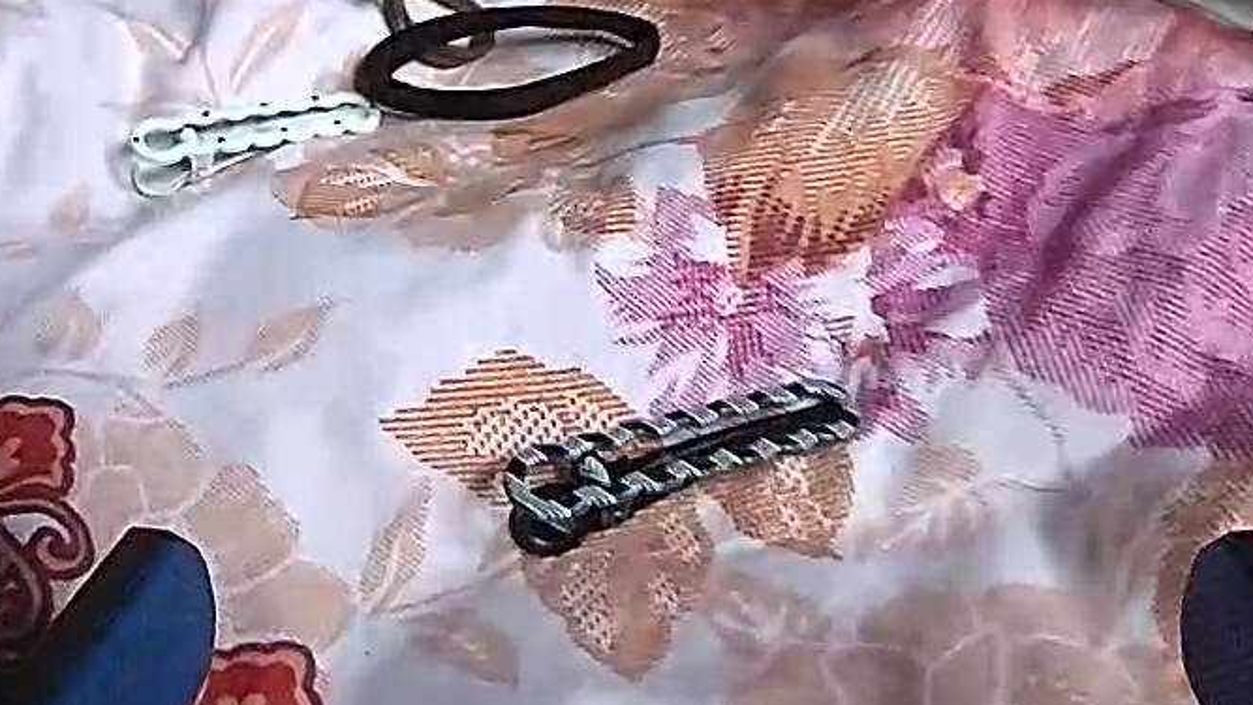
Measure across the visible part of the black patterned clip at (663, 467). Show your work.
Real size ≈ 5.7 cm
Opposite edges: (508, 511), (858, 414)
Size in pixels = √((858 - 508)² + (511 - 414)²) = 363 px
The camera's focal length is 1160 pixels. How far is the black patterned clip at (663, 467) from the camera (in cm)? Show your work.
Distance = focal length × real size / size in pixels = 1160 × 5.7 / 363 = 18.2 cm
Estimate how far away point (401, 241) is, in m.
0.187
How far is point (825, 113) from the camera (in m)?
0.209
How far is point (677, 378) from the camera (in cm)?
18.6
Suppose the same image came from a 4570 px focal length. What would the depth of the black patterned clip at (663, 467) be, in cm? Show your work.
Distance = focal length × real size / size in pixels = 4570 × 5.7 / 363 = 71.8 cm
